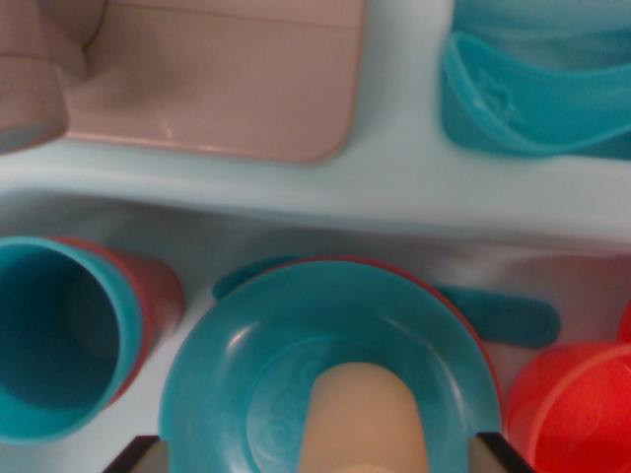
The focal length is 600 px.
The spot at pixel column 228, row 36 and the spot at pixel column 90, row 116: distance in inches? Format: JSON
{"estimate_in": 1.8}

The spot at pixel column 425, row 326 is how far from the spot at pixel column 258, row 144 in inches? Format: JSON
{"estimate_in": 2.9}

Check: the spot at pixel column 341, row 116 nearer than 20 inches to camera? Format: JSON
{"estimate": true}

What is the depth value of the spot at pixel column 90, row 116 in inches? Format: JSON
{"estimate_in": 7.0}

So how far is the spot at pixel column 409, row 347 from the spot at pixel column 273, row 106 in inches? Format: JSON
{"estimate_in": 3.3}

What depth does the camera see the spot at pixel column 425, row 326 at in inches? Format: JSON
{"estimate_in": 7.3}

